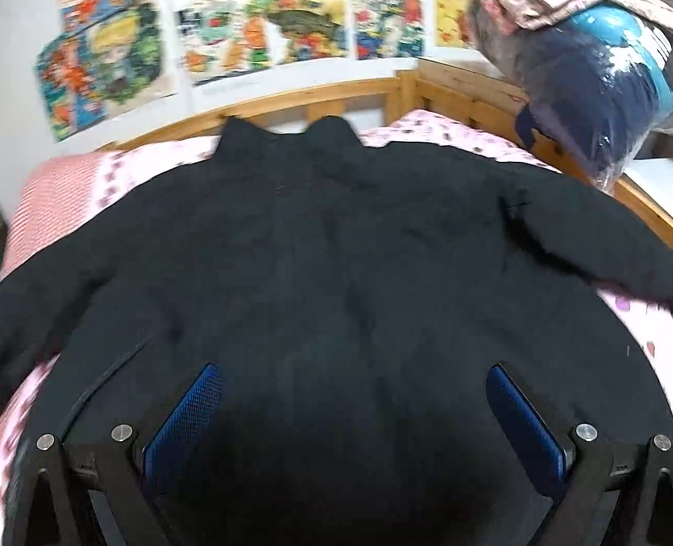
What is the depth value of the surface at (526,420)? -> 7.3 cm
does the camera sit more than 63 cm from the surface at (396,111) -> yes
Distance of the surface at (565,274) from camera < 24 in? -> yes
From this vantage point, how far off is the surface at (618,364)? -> 16.8 cm
